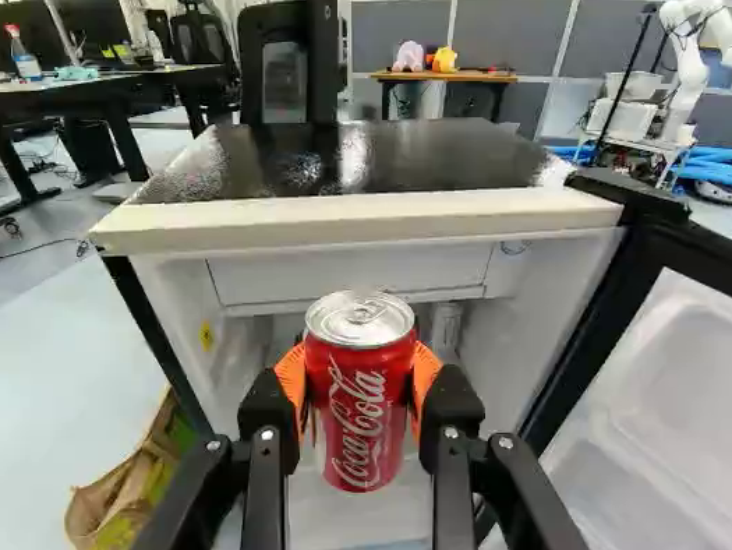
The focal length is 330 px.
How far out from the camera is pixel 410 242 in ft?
0.94

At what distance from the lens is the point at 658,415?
10.96 inches

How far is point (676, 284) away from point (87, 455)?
1.29 m

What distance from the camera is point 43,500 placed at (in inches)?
29.60

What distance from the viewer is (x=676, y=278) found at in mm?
268

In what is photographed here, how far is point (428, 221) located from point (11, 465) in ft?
4.25

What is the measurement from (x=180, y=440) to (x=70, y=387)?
687 millimetres

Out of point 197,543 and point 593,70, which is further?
point 593,70

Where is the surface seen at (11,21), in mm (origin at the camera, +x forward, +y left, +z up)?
(1589, 1761, 1264)

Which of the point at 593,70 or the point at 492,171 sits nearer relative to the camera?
the point at 492,171

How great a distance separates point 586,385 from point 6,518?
1278 millimetres

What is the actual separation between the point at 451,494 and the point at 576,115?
11.492ft

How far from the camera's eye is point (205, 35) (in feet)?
7.33

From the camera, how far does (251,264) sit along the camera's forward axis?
0.36m

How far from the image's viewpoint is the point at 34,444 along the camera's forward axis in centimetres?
87.3

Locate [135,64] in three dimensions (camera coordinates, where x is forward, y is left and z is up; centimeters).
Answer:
(185.0, 127.3, 115.8)

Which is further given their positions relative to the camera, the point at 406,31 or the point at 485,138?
the point at 406,31

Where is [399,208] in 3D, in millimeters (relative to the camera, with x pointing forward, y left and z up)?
(284, -28, 55)

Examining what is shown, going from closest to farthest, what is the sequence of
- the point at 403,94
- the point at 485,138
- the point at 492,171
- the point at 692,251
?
1. the point at 692,251
2. the point at 492,171
3. the point at 485,138
4. the point at 403,94

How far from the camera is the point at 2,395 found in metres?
1.00

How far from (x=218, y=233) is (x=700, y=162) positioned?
139.51 inches

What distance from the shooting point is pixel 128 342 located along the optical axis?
121.5 cm

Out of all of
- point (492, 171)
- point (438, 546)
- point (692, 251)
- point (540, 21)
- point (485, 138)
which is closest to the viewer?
point (438, 546)
